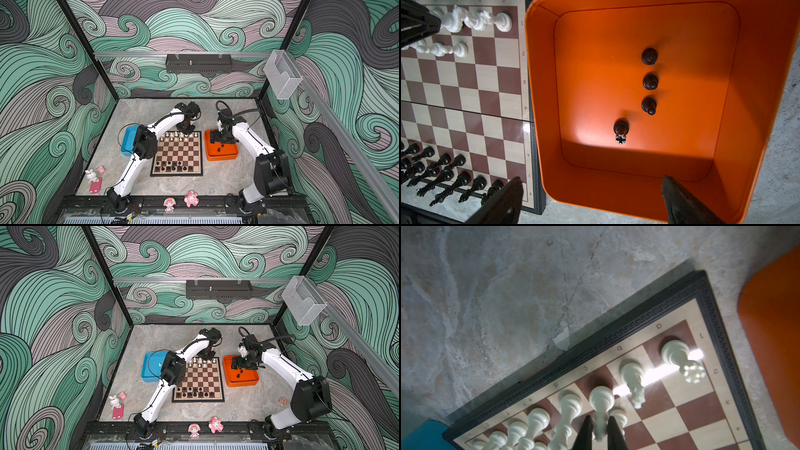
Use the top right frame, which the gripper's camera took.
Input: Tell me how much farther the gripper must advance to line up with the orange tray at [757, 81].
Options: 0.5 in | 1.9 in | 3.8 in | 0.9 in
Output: 1.9 in
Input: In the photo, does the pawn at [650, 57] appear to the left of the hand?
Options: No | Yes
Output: No
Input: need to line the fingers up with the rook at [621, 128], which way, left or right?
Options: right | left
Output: right
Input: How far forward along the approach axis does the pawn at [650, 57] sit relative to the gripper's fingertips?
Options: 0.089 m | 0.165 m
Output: 0.089 m
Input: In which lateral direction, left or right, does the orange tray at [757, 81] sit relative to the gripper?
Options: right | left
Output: right
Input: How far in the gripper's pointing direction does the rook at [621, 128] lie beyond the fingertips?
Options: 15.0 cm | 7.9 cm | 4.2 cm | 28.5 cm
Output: 7.9 cm
